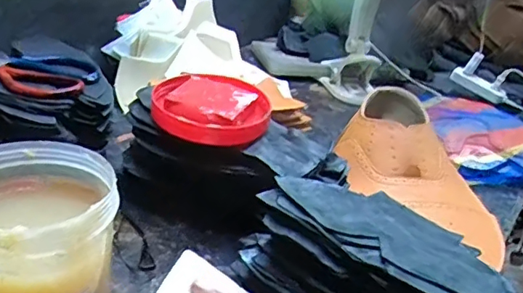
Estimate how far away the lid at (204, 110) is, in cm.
56.3
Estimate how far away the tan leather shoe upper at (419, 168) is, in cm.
68.6
